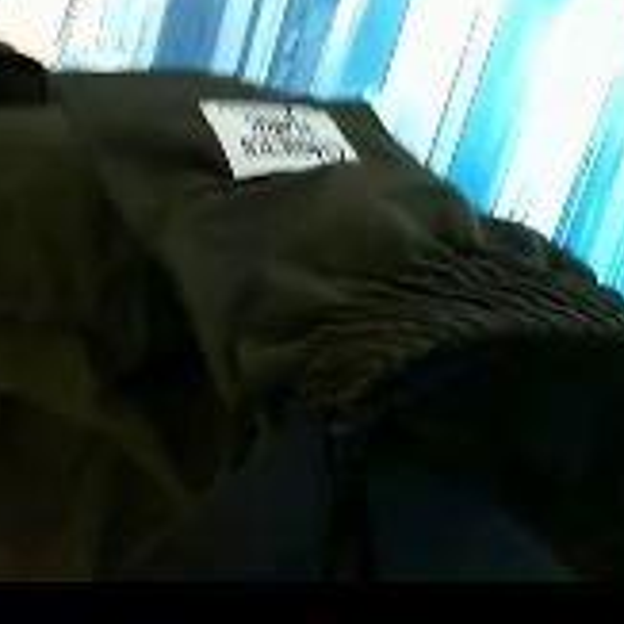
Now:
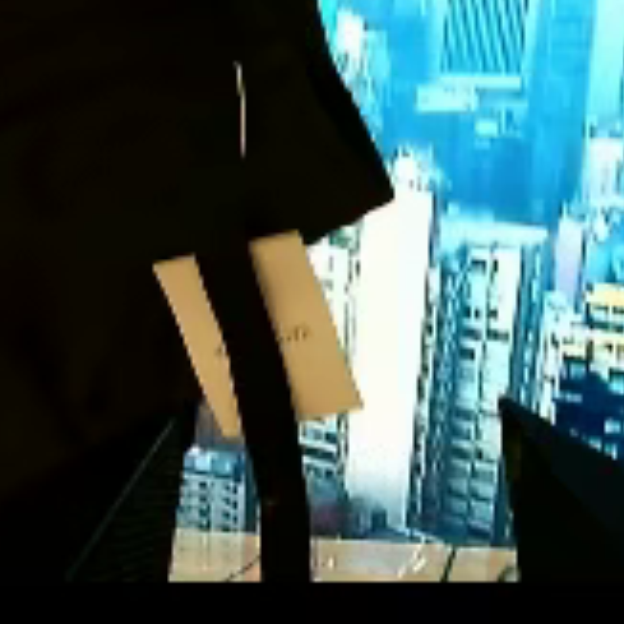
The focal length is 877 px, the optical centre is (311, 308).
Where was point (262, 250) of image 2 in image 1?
out of view
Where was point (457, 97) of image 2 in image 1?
out of view
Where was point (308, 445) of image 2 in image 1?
out of view
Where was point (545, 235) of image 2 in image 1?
out of view
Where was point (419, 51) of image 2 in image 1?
out of view
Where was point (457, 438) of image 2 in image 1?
out of view
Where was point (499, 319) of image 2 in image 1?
out of view
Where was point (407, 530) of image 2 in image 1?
out of view
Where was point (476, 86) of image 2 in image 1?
out of view
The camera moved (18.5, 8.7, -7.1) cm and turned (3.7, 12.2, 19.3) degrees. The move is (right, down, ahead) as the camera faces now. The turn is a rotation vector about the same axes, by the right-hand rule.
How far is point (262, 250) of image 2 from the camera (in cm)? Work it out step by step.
Same point in image 1: out of view, so can't triangulate
Estimated depth: about 37.7 cm
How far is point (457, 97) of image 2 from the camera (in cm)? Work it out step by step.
Same point in image 1: out of view, so can't triangulate
Estimated depth: about 37.3 cm
